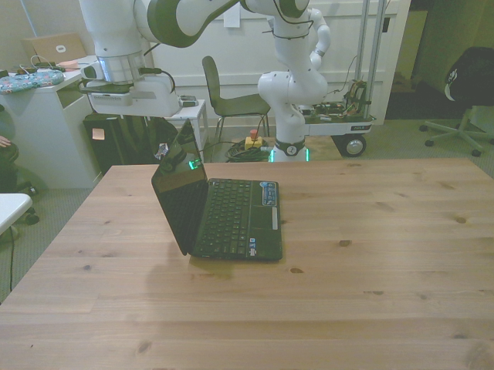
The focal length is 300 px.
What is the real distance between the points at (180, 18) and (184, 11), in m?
0.01
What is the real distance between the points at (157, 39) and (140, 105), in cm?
13.5
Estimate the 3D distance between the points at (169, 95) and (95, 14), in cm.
17.9
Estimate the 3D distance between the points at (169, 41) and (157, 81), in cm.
7.8
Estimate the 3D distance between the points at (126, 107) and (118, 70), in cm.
8.7
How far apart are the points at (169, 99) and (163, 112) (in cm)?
3.3
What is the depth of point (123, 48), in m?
0.56
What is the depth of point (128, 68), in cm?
57.9
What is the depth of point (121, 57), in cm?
56.4
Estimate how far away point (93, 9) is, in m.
0.52
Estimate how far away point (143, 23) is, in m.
0.56
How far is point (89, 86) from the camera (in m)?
0.63
